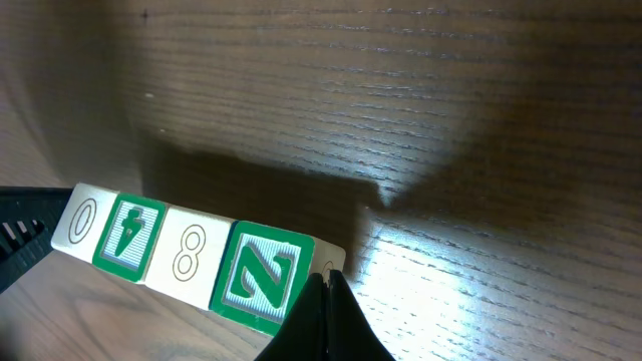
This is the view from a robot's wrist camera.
Operator: I'd like the distance from the camera to pixel (553, 310). Round it.
Robot: Estimated at 10cm.
Operator: is pixel (168, 158) nearer to camera compared to pixel (392, 303)
Robot: No.
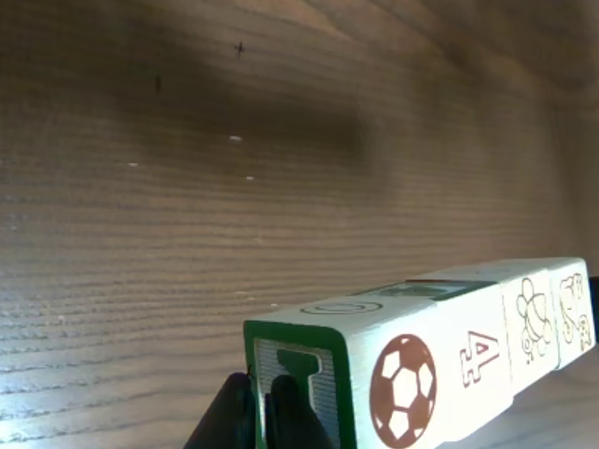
Operator: I'd like the distance from the camera to pixel (580, 164). Round it.
Robot: Estimated at 40cm.
Operator: is pixel (24, 254) nearer to camera compared to pixel (204, 164)
Robot: Yes.
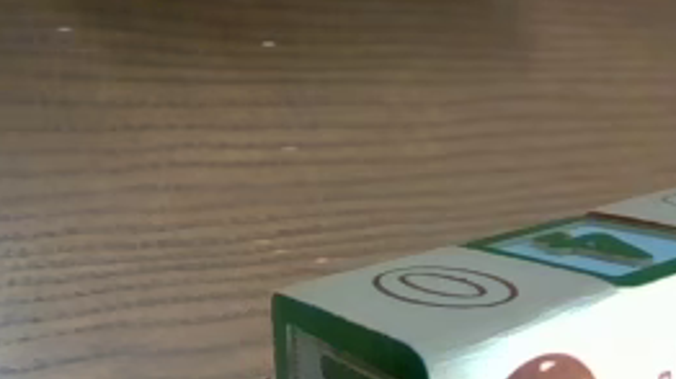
Operator: I'd like the distance from the camera to pixel (434, 112). Round it.
Robot: Estimated at 24cm.
Operator: is pixel (295, 70) nearer to camera compared to pixel (666, 3)
Robot: Yes.
